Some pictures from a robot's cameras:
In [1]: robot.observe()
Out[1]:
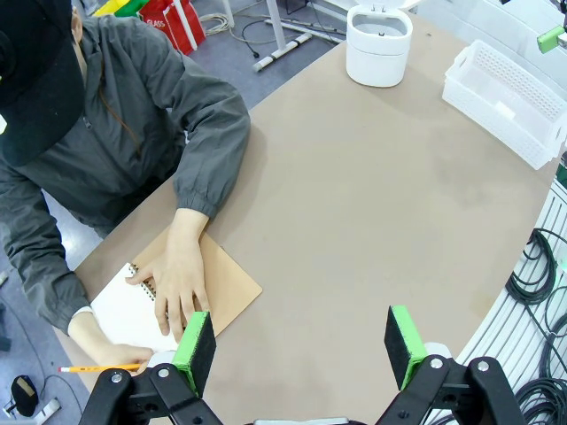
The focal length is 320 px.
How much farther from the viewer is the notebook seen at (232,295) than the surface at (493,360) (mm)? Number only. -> 410
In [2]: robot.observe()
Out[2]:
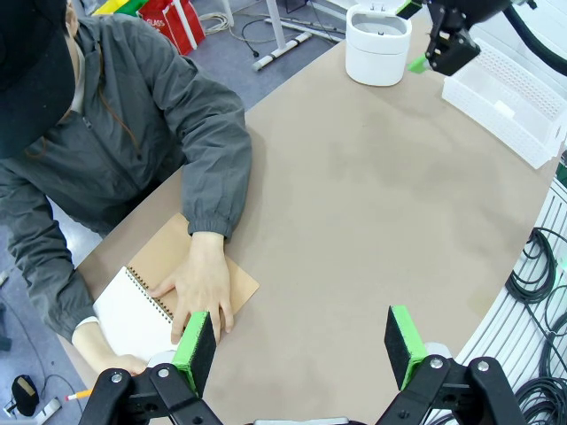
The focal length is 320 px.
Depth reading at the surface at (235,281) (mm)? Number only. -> 504
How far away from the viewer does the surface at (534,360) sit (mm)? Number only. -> 489
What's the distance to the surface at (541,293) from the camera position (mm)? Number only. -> 532
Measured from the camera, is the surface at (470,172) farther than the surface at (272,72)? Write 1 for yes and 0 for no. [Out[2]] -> 0
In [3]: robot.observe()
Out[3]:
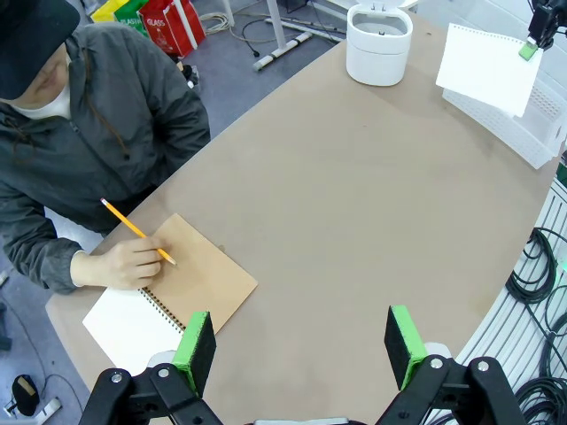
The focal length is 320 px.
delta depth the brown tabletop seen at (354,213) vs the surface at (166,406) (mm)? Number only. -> 446
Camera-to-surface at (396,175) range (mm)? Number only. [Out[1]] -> 546
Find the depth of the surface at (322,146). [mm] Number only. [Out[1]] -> 586
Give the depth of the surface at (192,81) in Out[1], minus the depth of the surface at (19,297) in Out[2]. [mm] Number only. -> -976
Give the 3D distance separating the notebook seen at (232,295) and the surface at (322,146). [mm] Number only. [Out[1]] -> 313
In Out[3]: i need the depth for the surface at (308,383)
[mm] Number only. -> 431
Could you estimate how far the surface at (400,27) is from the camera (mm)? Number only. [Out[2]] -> 573
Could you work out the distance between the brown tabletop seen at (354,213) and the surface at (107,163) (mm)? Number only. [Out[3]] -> 458
